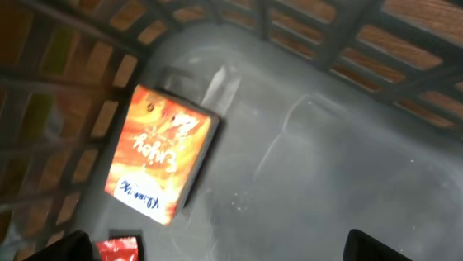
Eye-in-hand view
- Scanning this photo from bottom to top, which of the orange packet at (169, 128) or the red Nescafe pack do you reach last?
= the orange packet
- Which side edge of the frame is the red Nescafe pack closest to: right or left?
= left
- Suppose another picture is butted against this photo's left edge. Is the red Nescafe pack nearer that shared border than the opposite edge?
= yes
